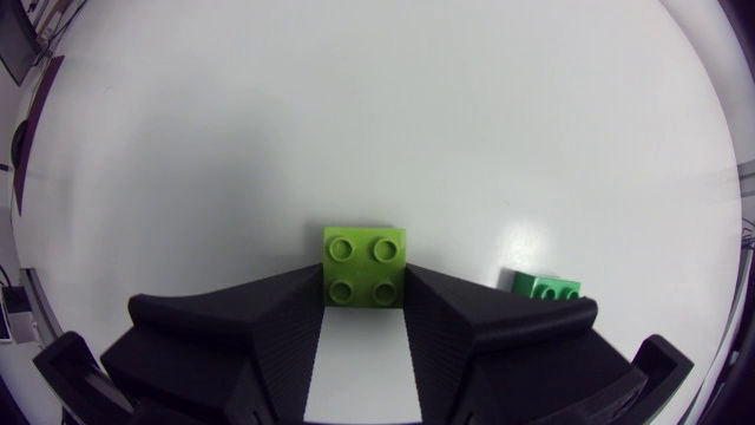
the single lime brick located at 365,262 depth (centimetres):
10
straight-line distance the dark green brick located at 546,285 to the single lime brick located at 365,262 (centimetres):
8
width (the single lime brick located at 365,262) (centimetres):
3
